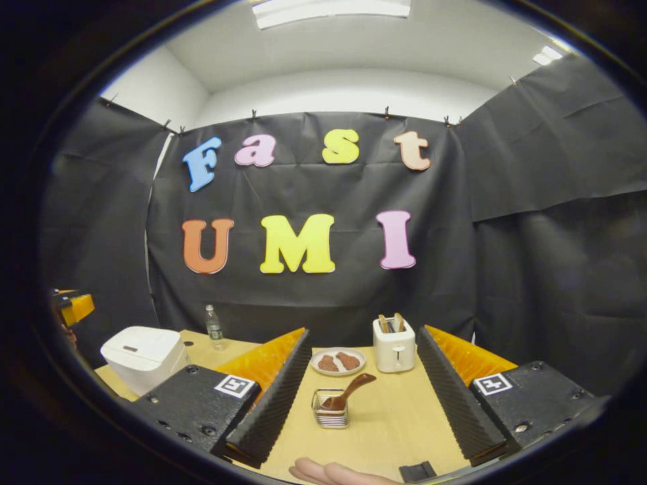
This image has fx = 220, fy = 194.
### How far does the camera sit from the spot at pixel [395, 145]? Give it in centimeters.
That's 101.6 cm.

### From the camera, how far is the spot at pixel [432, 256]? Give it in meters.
The depth is 0.932 m.

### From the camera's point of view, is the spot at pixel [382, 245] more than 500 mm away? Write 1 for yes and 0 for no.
1

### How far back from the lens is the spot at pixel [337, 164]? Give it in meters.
About 1.030 m.

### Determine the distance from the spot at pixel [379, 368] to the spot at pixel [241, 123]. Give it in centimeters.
That's roughly 152.7 cm.

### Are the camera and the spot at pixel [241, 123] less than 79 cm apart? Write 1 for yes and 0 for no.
0

